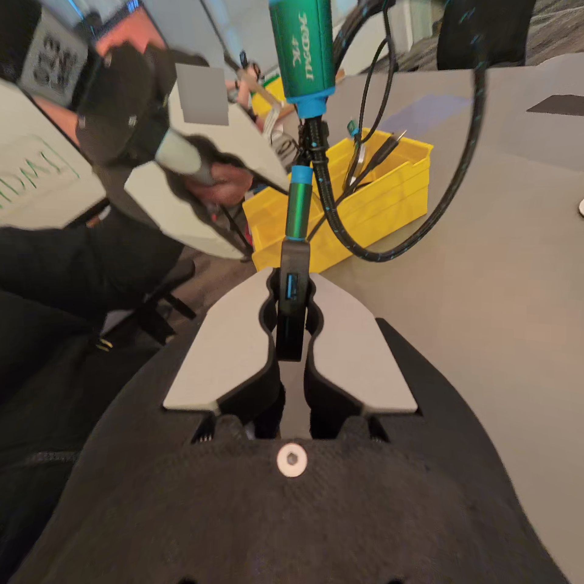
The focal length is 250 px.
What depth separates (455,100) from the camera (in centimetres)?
60.2

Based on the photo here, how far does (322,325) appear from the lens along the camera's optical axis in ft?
0.294

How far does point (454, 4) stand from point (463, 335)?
1423 mm

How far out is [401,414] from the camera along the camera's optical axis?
0.062 m

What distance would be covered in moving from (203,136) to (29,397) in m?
0.277

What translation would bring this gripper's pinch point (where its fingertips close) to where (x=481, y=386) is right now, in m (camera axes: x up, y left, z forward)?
(-0.095, -0.169, 0.076)

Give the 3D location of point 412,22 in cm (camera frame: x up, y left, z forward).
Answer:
(407.7, -182.3, 371.3)

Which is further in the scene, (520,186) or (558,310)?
(520,186)

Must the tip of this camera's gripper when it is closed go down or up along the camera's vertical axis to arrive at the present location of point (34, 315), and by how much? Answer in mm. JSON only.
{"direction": "down", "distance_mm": 36}

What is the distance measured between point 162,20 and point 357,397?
5.337 metres

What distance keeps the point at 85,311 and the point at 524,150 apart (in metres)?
0.716

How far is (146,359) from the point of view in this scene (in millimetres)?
337

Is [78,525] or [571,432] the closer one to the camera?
[78,525]

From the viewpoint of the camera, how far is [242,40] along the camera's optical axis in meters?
3.698

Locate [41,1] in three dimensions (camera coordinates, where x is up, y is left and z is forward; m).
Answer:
(0.140, 0.121, 0.118)

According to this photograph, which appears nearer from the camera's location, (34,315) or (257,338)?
(257,338)

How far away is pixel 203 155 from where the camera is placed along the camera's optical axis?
183 mm

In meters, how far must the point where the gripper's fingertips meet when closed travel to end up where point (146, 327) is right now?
0.530

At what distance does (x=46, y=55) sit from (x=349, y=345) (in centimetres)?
21.3

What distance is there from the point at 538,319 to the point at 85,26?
156.41 inches

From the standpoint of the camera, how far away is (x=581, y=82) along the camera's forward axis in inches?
16.56

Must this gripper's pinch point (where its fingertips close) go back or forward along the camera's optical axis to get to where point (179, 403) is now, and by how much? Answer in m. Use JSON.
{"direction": "back", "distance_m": 0.080}

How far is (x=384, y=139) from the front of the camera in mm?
411

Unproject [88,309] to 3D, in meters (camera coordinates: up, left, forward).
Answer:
(-0.026, 0.303, 0.365)

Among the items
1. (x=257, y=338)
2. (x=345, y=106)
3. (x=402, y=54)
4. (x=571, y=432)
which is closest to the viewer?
(x=257, y=338)

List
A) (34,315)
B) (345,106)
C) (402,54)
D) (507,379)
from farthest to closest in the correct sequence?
(402,54), (345,106), (34,315), (507,379)

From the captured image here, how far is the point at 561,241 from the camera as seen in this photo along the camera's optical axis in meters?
0.268
